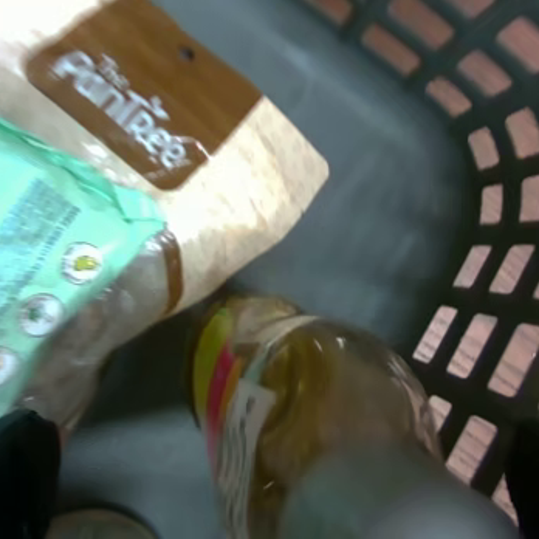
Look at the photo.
For my lab report, what is the width of the brown label at pixel (140, 82)? Measure in centimetres. Round it.
about 7 cm
